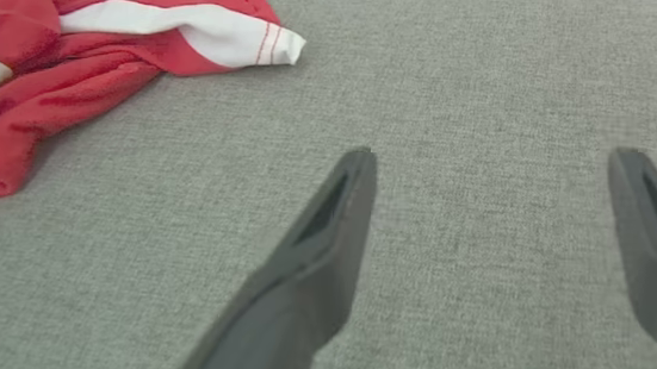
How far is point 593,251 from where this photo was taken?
0.17m

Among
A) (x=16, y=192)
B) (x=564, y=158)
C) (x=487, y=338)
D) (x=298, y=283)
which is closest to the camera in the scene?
(x=298, y=283)

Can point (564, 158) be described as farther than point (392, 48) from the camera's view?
No

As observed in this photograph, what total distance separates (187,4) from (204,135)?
7.0 centimetres

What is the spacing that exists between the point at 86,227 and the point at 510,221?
143mm

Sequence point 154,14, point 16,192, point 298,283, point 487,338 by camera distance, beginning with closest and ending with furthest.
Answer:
point 298,283 → point 487,338 → point 16,192 → point 154,14

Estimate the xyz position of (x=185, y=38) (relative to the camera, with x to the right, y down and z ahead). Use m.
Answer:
(-0.057, -0.061, 0.261)

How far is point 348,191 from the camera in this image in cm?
9.6

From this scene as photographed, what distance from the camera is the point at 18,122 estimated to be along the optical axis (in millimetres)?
238

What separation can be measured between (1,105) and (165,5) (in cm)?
7.6

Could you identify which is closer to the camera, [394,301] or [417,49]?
[394,301]

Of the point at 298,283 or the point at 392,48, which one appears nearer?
the point at 298,283

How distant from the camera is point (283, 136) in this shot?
9.09 inches

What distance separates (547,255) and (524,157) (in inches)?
1.64

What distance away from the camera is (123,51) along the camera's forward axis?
0.27 m

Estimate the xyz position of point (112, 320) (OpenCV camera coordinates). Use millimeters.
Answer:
(-62, 41, 197)

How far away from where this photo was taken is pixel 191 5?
10.77 inches

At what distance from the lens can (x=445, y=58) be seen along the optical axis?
0.24 m

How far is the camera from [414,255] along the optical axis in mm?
184

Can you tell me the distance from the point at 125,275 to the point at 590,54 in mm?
194

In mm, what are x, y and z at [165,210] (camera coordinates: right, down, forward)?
(-53, 8, 220)

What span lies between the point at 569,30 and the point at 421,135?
0.10 metres

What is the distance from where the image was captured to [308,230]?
9.3cm
